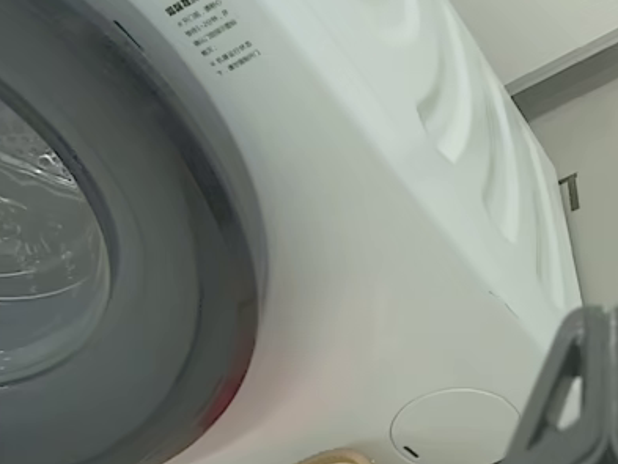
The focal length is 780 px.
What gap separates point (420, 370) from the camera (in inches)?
23.89

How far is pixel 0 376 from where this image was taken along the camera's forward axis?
0.671 m

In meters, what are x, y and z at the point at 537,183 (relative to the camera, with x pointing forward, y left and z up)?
(0.828, -0.238, 0.060)

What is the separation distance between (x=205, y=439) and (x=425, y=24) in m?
0.407

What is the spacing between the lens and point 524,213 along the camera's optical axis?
72.5 centimetres

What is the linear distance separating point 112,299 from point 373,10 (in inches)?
11.02

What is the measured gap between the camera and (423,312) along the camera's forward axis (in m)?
0.574

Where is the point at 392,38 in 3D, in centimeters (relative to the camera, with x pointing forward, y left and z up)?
(63.4, -6.5, 15.2)

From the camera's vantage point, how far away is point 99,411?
0.619m

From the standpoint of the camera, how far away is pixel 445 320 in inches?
22.73

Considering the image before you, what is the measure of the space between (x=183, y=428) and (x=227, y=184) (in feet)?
0.670

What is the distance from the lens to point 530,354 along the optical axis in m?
0.588

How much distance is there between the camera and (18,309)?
2.164 ft

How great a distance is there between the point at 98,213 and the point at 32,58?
0.103m

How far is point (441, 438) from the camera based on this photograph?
2.130 feet

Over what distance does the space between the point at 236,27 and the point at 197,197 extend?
97mm

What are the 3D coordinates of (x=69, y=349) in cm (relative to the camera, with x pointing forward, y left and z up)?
(64.0, 16.4, -8.6)
